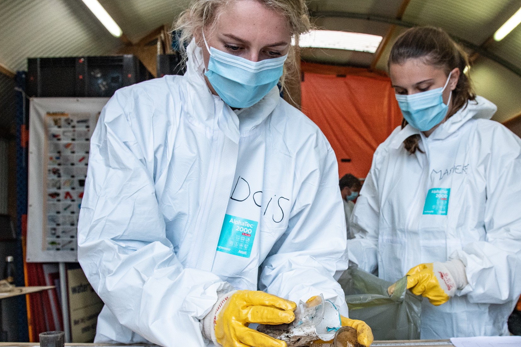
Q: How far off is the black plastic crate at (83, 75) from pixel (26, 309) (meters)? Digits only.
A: 1.056
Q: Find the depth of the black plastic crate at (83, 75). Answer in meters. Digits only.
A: 2.373
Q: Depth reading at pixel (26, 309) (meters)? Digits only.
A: 2.399
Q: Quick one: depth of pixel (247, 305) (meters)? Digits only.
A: 0.864
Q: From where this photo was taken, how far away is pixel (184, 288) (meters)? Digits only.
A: 0.913
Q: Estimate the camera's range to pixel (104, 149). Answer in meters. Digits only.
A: 0.996
